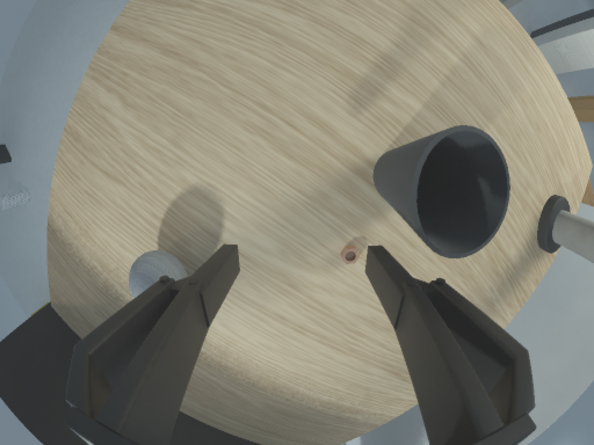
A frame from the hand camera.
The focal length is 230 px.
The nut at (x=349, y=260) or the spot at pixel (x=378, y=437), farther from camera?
The spot at pixel (x=378, y=437).
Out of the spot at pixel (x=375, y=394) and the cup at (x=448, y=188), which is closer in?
The cup at (x=448, y=188).
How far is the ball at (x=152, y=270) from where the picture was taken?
18 centimetres.
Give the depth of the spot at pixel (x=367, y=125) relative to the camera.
19 centimetres.
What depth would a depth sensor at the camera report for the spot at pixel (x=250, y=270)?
24 centimetres.
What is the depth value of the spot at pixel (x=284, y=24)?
17 centimetres.
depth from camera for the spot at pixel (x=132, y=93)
19 centimetres.
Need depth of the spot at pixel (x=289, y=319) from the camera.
25 centimetres.
